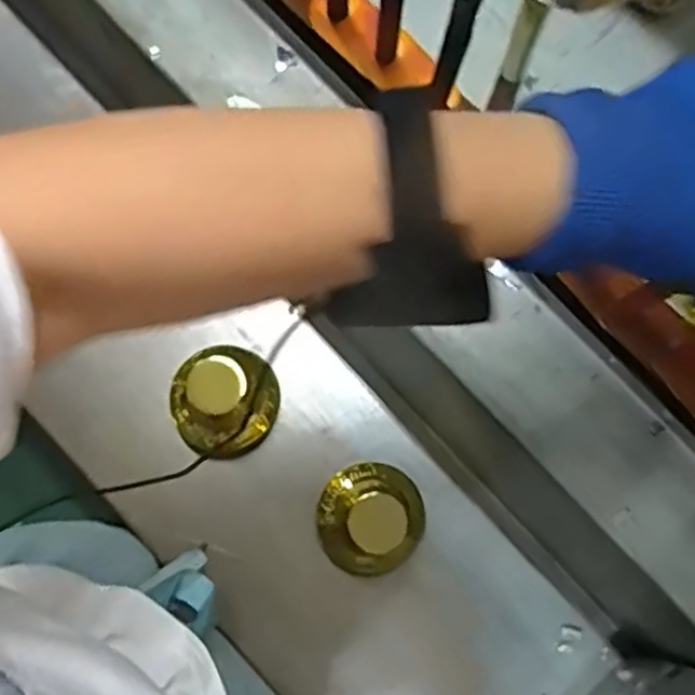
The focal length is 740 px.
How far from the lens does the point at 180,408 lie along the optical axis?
2.293ft

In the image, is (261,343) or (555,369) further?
(261,343)

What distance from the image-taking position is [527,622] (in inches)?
27.62

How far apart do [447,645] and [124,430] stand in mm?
376

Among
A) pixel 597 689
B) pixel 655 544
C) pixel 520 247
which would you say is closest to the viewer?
pixel 520 247

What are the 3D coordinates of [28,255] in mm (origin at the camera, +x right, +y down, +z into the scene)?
(-97, -28, 229)

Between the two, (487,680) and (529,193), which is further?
(487,680)

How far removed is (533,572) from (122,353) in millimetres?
452

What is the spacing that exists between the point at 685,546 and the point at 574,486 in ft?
0.281

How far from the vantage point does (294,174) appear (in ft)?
0.820

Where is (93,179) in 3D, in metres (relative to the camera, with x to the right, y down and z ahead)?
(-0.078, -0.052, 0.233)

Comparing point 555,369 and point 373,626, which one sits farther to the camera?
point 373,626

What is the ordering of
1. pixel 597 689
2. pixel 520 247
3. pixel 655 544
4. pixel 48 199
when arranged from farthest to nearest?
pixel 597 689
pixel 655 544
pixel 520 247
pixel 48 199

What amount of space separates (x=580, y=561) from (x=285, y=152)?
1.776ft

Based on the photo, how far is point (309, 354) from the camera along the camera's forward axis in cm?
72.7

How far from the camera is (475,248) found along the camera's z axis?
0.865ft

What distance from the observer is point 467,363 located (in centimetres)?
54.9

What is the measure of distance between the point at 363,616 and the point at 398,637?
0.041 metres

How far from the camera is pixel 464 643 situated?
2.319 feet

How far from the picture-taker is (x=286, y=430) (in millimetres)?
728

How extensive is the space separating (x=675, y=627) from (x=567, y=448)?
17.4 cm

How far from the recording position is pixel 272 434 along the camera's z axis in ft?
2.386

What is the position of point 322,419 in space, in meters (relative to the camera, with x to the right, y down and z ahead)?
(-0.025, 0.070, 0.729)
